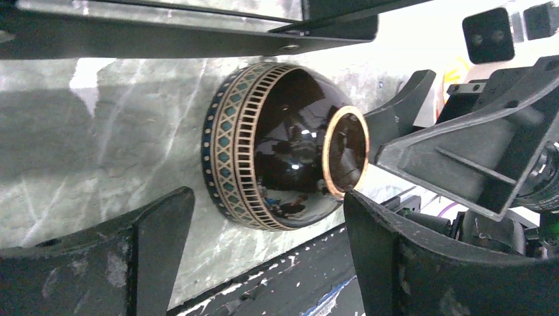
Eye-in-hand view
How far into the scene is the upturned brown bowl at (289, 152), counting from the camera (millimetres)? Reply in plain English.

Along the camera's viewing axis, the upturned brown bowl at (289, 152) is 137 millimetres out.

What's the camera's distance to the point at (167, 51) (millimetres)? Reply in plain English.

The camera is separated from the point at (167, 51) by 125 millimetres.

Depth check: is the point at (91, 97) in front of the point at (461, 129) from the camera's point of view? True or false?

True.

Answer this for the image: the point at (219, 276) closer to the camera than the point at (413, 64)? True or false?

True.

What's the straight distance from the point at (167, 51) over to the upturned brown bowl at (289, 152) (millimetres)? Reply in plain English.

The vector from the point at (167, 51) to the upturned brown bowl at (289, 152) has a length of 71 millimetres.

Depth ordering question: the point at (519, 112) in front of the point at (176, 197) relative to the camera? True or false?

False.

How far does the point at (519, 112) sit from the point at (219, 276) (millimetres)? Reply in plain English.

The point at (219, 276) and the point at (519, 112) sit about 201 millimetres from each other.

